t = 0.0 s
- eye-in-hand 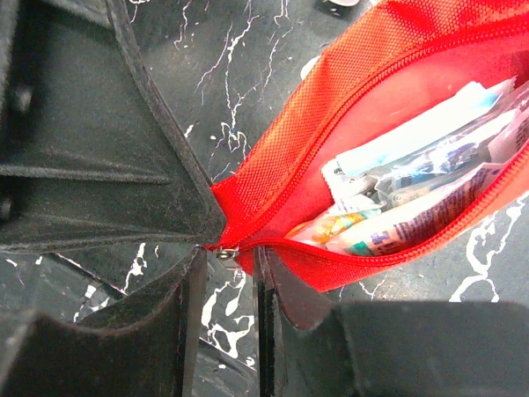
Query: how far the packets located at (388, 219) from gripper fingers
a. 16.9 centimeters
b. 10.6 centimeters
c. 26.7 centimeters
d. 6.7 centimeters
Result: d.
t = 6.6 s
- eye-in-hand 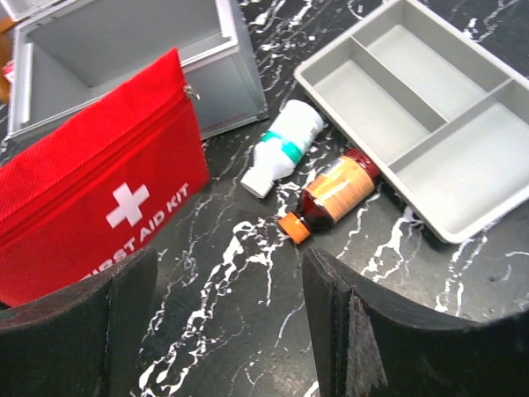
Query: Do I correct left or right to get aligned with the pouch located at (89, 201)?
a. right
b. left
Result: b.
